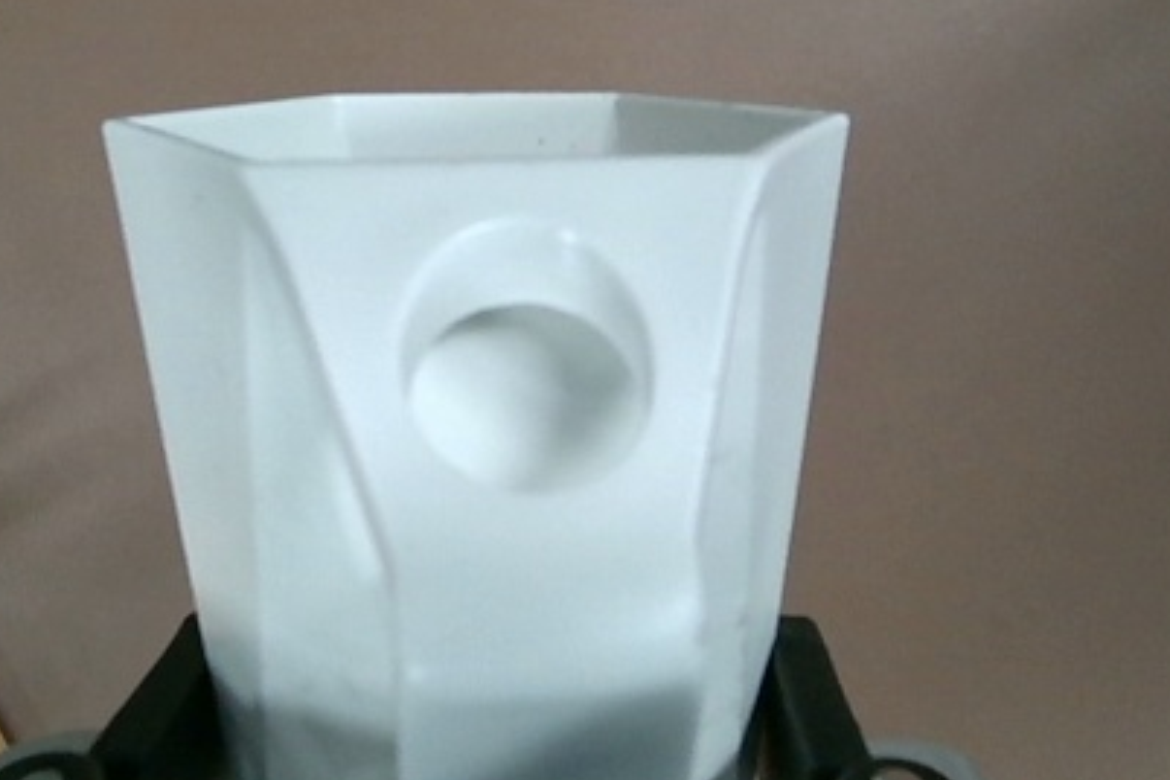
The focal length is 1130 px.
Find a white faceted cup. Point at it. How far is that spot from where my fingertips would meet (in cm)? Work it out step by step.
Where the fingertips would meet: pixel (500, 703), depth ≈ 16.4 cm
White faceted cup: pixel (481, 344), depth ≈ 11.4 cm
Ahead = object depth − fingertip depth = 11.4 − 16.4 = -5.0 cm
Right of the fingertips ≈ 0.1 cm
Down from the fingertips ≈ -5.5 cm
Straight-line distance = √(ahead² + right² + down²) = √((-5.0)² + 0.1² + (-5.5)²) = 7.4 cm
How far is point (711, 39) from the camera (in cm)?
55.0
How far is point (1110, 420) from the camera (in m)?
0.567
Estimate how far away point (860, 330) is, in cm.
55.6
